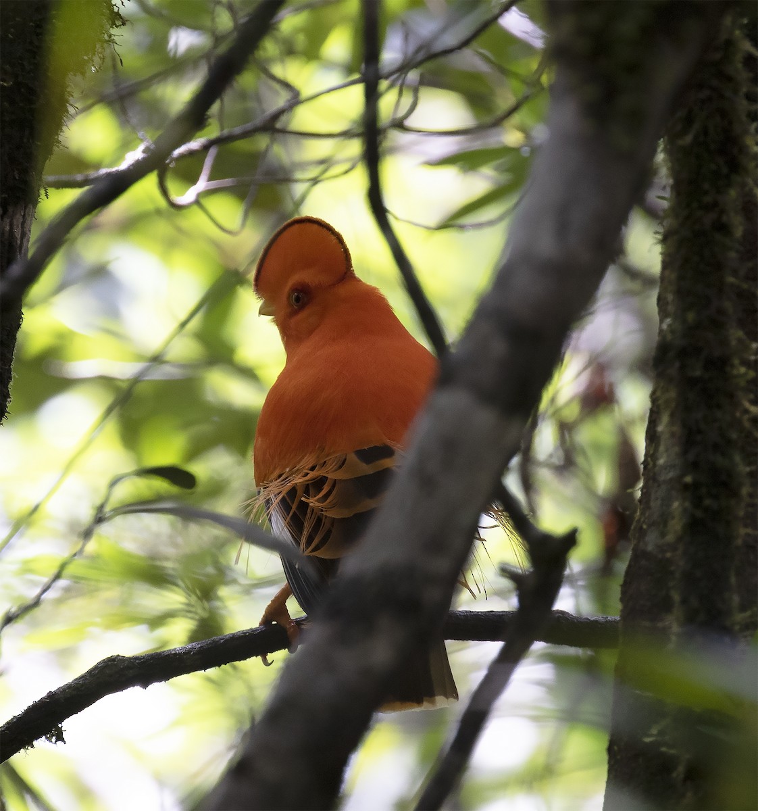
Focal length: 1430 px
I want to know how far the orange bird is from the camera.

73.4 centimeters

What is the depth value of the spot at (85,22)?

65.0 centimeters

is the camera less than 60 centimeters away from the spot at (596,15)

yes

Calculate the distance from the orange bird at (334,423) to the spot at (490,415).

32.2 centimeters

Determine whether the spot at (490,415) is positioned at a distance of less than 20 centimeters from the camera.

no

